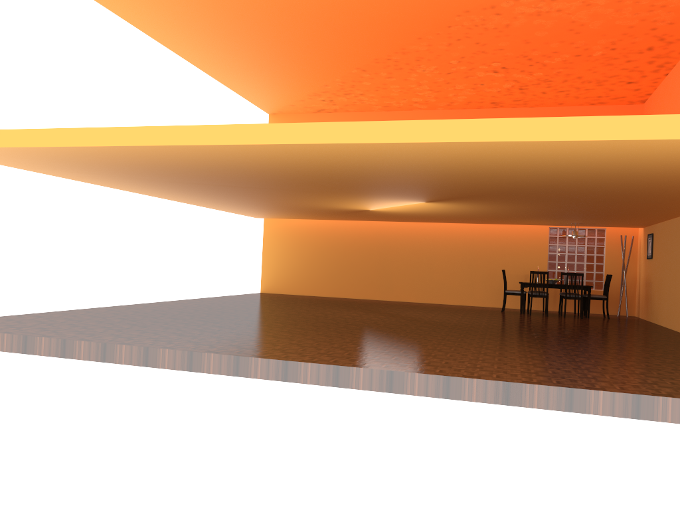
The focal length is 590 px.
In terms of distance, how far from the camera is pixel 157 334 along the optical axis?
582 centimetres

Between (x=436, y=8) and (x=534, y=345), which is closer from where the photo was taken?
(x=534, y=345)

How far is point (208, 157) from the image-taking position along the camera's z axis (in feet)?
17.9

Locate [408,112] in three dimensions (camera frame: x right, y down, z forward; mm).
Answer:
(1509, -3128, 12933)

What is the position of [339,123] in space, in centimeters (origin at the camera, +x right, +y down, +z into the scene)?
(0, -102, 457)

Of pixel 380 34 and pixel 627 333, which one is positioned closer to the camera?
pixel 627 333

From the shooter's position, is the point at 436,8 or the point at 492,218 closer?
the point at 436,8

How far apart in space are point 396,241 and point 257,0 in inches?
254

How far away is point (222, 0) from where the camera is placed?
25.7 ft

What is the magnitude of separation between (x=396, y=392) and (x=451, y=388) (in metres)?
0.41

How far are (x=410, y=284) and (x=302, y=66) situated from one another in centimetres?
516

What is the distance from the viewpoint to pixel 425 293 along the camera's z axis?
12.7m

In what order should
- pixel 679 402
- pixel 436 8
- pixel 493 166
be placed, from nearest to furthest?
pixel 679 402
pixel 493 166
pixel 436 8

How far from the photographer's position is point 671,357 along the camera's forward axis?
584cm

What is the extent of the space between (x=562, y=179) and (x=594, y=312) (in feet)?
22.6

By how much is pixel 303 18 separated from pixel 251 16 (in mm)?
734

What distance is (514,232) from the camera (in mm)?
12255

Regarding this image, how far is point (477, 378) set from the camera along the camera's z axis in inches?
167

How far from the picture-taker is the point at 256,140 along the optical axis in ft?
15.6

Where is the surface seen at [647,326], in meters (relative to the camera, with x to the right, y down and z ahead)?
(4.90, 1.14, 9.39)

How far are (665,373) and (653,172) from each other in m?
1.74

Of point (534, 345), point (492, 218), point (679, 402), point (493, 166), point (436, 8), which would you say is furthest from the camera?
point (492, 218)

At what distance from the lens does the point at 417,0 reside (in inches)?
298
